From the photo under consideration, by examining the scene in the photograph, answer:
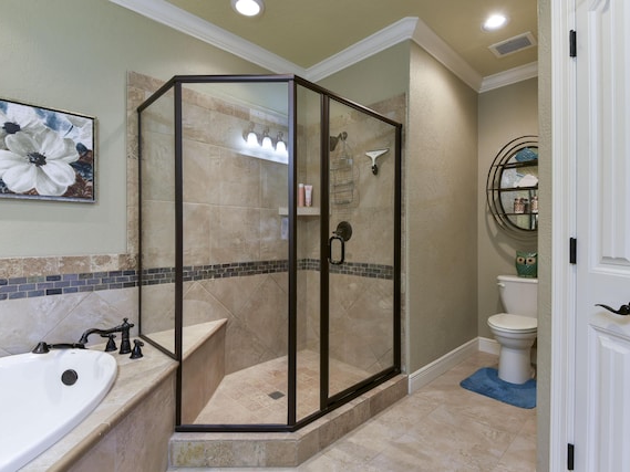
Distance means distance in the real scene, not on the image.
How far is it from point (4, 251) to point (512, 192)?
374 cm

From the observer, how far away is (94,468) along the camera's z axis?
1.06 metres

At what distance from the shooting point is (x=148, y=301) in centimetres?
202

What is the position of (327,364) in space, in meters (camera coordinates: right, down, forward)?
(0.08, 0.82, 2.04)

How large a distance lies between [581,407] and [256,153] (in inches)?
91.0

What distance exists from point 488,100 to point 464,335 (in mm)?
2336

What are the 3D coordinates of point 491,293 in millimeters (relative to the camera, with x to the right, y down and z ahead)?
(1747, 572, 3186)

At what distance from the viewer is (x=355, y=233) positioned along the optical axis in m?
2.47

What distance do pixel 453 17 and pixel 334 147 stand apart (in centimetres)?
124

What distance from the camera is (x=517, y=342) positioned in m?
2.48

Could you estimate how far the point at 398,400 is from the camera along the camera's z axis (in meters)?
2.31

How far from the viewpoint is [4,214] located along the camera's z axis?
1.60 meters

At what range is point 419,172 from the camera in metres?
2.51

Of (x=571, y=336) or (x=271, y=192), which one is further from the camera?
(x=271, y=192)

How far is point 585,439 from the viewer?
1176mm

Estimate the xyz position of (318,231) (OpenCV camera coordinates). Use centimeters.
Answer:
(2, -3, 204)

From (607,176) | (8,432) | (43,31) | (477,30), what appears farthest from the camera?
(477,30)

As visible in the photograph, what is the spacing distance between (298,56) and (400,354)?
2.61 m

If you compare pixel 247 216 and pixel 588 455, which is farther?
pixel 247 216

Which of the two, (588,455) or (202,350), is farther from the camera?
(202,350)

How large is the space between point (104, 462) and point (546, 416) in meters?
1.70

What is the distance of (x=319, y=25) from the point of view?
234 cm

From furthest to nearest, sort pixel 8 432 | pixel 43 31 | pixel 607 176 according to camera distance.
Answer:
pixel 43 31 → pixel 8 432 → pixel 607 176
